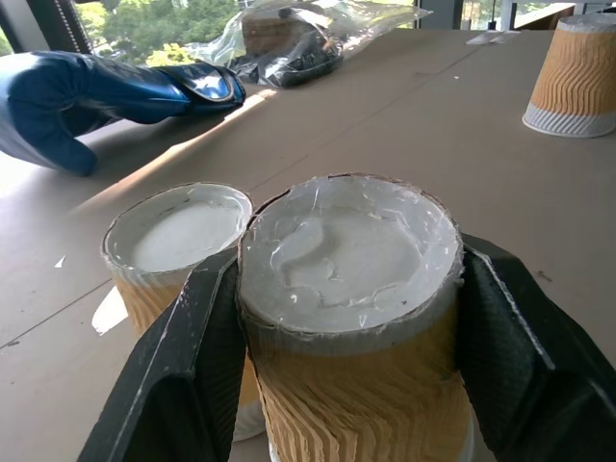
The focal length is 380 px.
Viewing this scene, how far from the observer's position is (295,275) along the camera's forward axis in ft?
0.267

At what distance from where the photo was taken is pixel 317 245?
88 millimetres

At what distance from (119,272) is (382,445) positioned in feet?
0.274

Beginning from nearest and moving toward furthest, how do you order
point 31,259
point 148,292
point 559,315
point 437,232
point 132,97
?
point 559,315
point 437,232
point 148,292
point 31,259
point 132,97

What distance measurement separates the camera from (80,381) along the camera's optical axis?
177mm

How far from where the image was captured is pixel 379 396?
0.074 meters

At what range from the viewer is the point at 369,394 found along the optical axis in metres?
0.073

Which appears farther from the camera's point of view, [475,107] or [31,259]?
[475,107]

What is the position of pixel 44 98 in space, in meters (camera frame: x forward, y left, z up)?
(0.293, 0.204, 0.106)

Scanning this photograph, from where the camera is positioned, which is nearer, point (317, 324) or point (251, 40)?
point (317, 324)

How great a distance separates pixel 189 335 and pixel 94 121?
37.7cm

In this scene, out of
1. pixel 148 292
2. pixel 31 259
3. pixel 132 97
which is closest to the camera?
pixel 148 292

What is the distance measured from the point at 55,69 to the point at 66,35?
422 millimetres

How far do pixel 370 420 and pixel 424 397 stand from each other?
0.49 inches

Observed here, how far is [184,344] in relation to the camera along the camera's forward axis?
0.210ft

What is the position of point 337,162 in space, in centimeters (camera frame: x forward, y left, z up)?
(33.0, -2.6, 6.2)

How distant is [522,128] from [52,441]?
39.1 cm

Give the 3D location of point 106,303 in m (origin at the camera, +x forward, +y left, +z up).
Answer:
(0.222, 0.118, -0.041)

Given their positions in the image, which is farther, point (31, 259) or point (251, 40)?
point (251, 40)

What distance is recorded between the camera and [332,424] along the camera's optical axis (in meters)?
0.079

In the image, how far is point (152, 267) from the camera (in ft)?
0.357

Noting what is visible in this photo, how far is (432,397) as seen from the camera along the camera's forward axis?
8.0 centimetres

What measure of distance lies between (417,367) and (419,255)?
2.3 cm
